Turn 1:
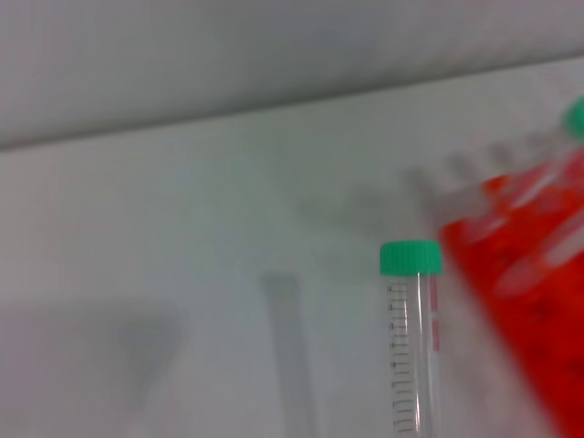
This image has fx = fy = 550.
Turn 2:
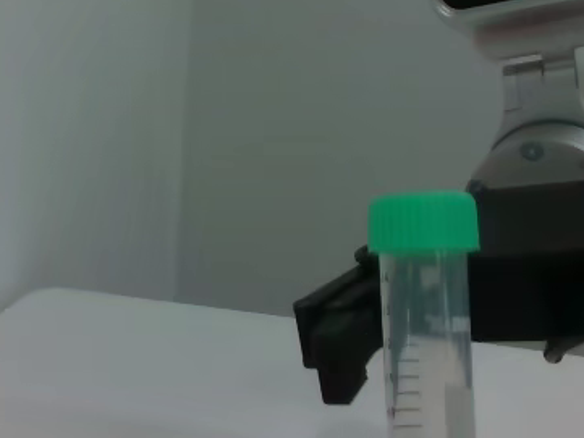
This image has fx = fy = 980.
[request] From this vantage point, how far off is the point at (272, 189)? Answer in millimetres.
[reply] 1157 millimetres or so.
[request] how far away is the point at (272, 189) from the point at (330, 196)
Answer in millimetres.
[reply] ~68 millimetres
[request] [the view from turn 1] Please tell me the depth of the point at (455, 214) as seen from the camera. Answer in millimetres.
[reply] Around 303 millimetres.
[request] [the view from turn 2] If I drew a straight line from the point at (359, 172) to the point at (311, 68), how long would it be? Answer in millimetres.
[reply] They're about 131 millimetres apart.
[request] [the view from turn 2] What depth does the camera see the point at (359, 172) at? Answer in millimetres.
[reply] Looks like 1134 millimetres.
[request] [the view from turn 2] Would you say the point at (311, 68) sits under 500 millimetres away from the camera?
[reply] Nope.
